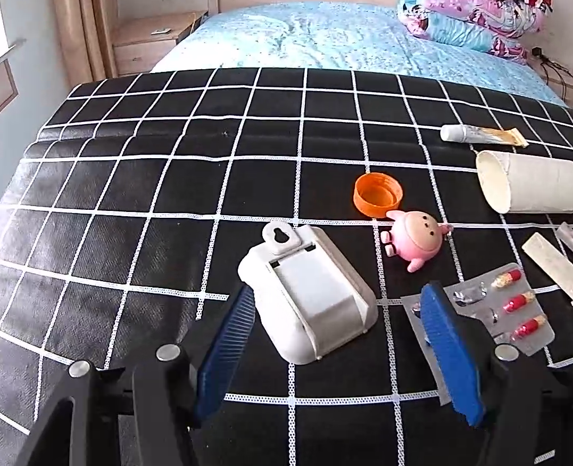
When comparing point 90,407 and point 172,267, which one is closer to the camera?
point 90,407

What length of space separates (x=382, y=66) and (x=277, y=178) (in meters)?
0.896

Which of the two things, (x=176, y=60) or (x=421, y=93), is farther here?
(x=176, y=60)

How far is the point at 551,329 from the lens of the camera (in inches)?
5.56

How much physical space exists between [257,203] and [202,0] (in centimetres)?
181.9

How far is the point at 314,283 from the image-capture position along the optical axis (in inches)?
5.86

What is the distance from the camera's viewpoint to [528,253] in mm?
172

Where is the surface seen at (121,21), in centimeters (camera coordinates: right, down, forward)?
(-105.9, -121.9, 148.7)

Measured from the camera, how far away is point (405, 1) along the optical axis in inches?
48.25

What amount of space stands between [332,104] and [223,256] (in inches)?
6.72

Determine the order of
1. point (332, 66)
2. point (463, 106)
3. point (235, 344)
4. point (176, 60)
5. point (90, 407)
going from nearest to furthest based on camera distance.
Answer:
point (90, 407) < point (235, 344) < point (463, 106) < point (332, 66) < point (176, 60)

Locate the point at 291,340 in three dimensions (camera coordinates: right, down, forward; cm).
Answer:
(0.1, 4.7, 14.0)

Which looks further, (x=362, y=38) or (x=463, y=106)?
(x=362, y=38)

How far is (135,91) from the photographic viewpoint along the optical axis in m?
0.298

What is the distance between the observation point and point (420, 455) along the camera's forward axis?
4.55 inches

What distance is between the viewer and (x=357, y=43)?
1033mm

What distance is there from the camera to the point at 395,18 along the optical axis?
50.89 inches

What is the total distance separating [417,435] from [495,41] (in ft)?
5.154

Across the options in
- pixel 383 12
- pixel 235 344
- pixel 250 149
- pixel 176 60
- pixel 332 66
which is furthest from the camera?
pixel 383 12

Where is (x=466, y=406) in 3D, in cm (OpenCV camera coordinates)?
(4.2, 4.4, 6.4)

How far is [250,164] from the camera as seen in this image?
0.742 feet

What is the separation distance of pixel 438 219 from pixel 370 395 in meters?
0.120

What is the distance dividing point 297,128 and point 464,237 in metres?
0.150
